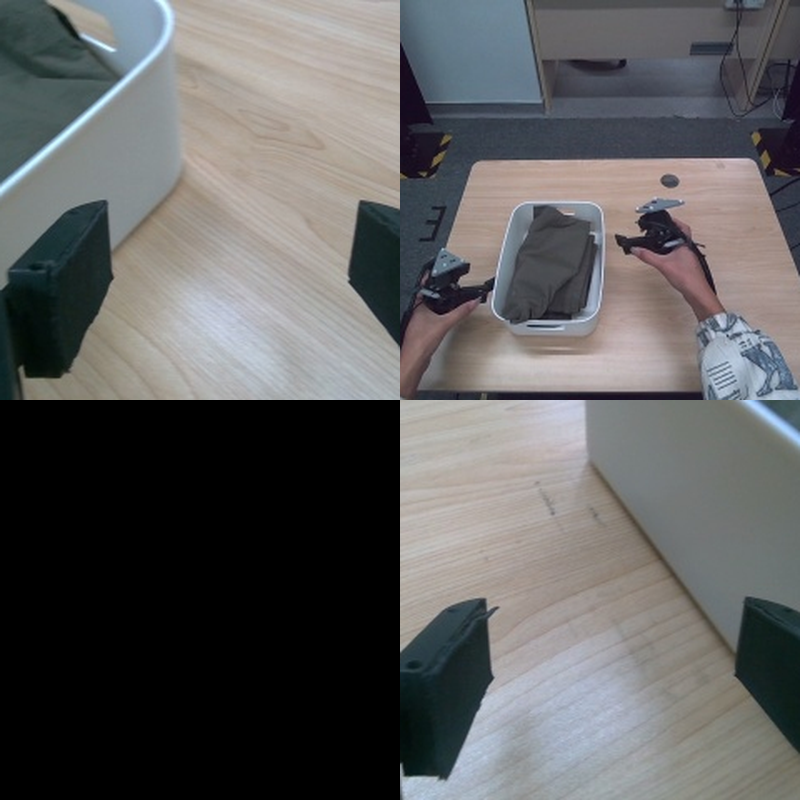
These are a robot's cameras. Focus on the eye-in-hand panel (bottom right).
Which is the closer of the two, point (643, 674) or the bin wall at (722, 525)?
bin wall at (722, 525)
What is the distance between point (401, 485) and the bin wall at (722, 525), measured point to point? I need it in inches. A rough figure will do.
7
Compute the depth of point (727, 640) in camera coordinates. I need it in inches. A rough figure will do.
6
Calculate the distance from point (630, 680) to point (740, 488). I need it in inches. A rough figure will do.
3
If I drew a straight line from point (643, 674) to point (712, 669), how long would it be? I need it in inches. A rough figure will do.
1
